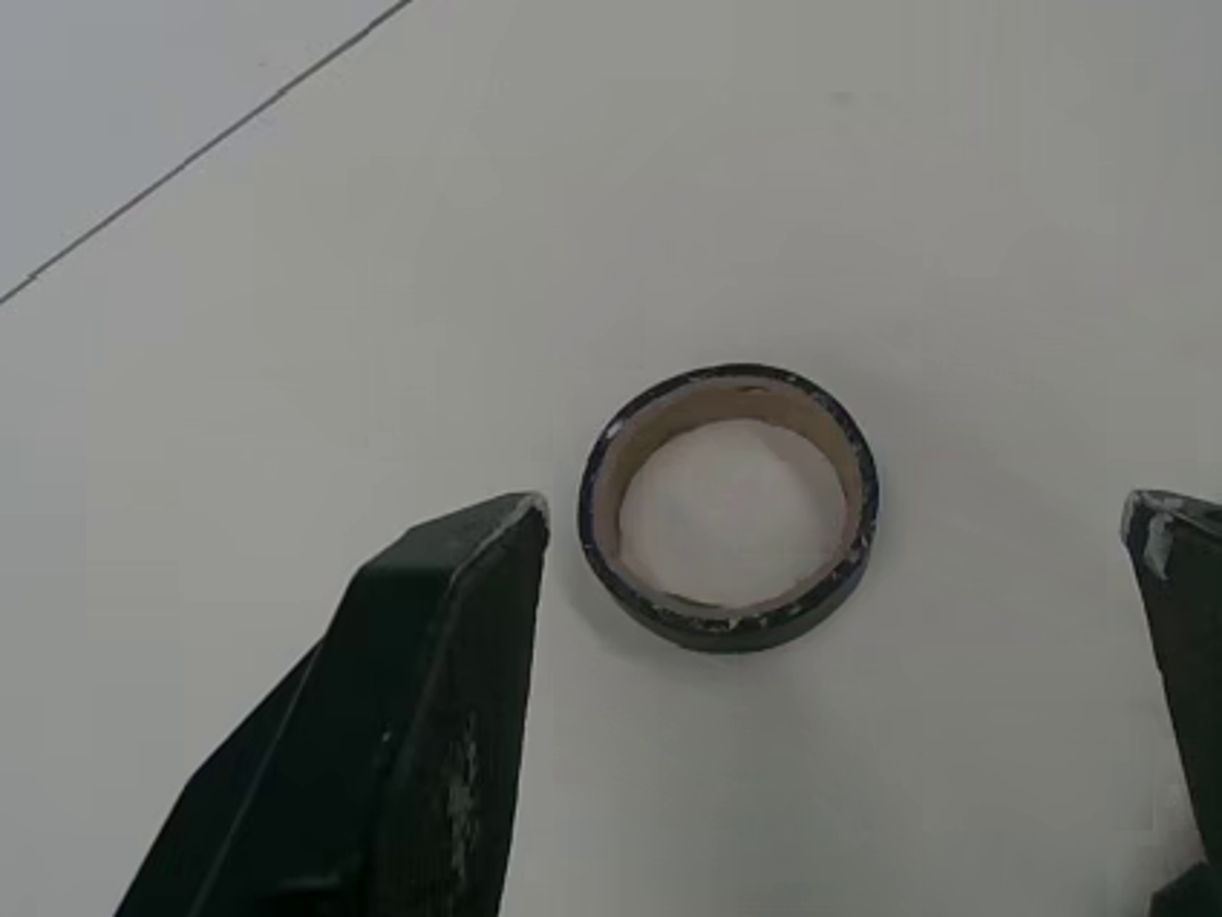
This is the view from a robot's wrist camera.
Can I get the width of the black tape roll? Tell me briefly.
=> 4.1 centimetres, roughly.
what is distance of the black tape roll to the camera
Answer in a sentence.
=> The camera is 16.8 centimetres from the black tape roll.
